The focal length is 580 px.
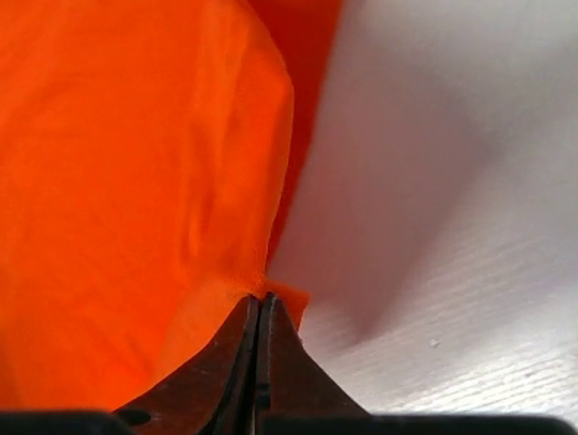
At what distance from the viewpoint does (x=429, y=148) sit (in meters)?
0.267

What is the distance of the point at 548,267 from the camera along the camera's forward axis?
0.243 m

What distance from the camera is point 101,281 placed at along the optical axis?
1.323 ft

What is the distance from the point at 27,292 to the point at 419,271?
33.2 centimetres

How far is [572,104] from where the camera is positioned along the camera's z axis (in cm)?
23.4

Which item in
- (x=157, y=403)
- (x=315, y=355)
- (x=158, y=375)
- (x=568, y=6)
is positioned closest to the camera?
(x=157, y=403)

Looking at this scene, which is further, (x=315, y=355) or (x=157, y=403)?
(x=315, y=355)

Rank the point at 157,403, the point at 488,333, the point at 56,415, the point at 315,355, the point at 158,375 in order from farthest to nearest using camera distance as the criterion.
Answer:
the point at 158,375 → the point at 315,355 → the point at 488,333 → the point at 157,403 → the point at 56,415

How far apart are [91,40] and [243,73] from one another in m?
0.158

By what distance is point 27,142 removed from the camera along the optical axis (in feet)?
1.445

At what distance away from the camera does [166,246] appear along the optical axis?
0.363 metres

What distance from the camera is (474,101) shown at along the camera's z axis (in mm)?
255

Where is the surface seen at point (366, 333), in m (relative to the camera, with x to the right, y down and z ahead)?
(0.039, 0.059, 0.292)

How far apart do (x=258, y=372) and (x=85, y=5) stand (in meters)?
0.361

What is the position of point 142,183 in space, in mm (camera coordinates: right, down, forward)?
(-94, -21, 371)

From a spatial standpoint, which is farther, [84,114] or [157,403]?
[84,114]

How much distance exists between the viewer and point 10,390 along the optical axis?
0.486m

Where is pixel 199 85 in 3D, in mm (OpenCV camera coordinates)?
(-51, -75, 332)

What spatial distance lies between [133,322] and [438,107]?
0.800 ft

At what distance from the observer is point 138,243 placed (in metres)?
0.378

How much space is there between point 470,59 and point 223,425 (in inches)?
8.84

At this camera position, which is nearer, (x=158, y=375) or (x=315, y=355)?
(x=315, y=355)

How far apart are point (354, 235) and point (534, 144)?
0.094 metres
